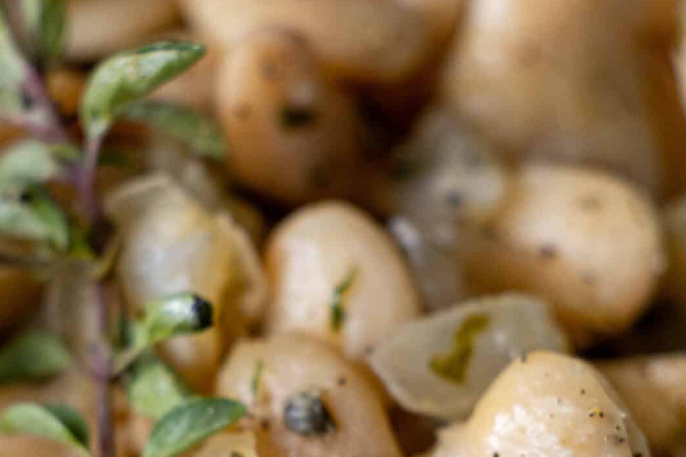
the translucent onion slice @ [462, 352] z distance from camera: 20 centimetres.
